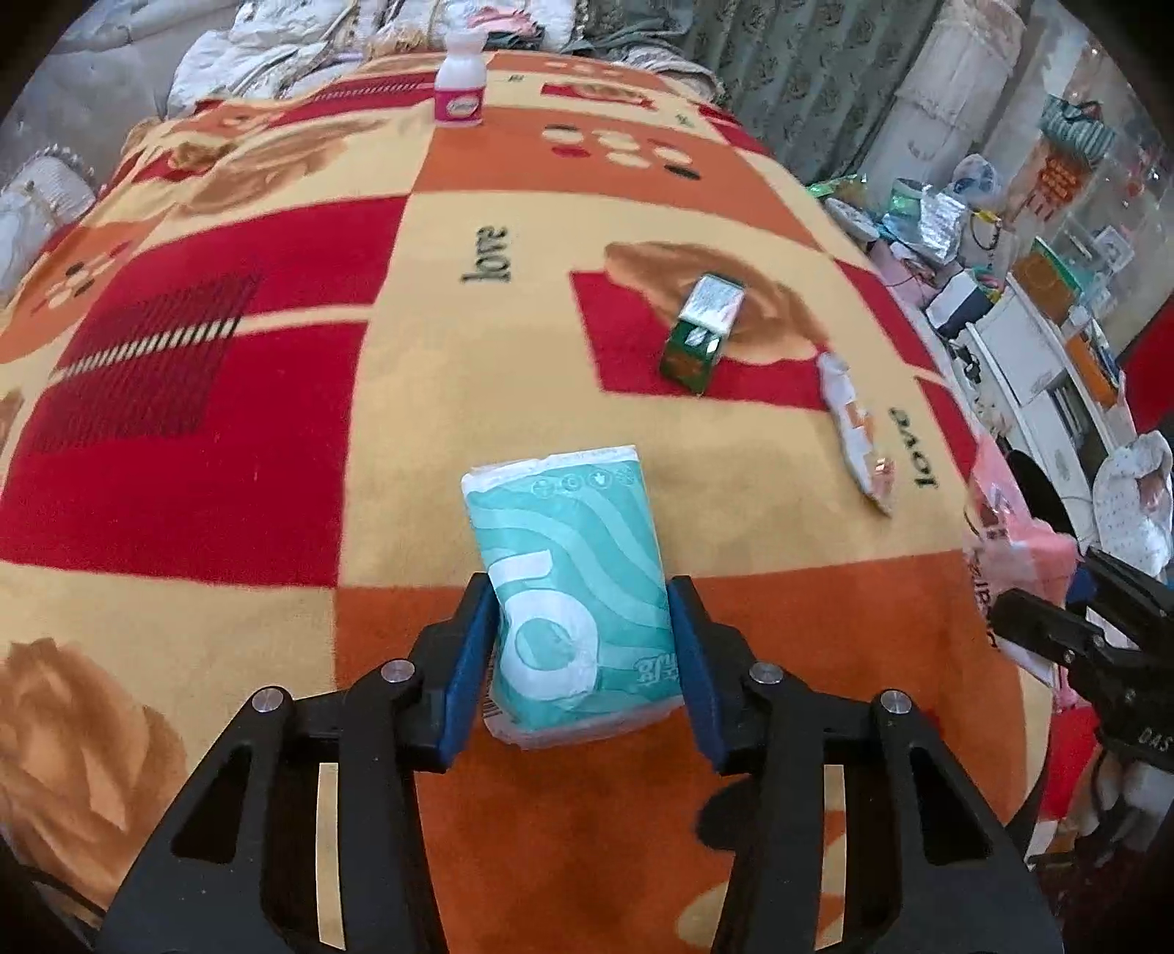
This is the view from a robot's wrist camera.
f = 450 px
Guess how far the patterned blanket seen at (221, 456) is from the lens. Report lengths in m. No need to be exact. 0.14 metres
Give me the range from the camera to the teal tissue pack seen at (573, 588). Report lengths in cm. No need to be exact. 11 centimetres
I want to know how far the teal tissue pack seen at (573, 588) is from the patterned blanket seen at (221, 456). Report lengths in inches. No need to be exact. 6 inches
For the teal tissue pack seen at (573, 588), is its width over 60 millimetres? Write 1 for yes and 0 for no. 0
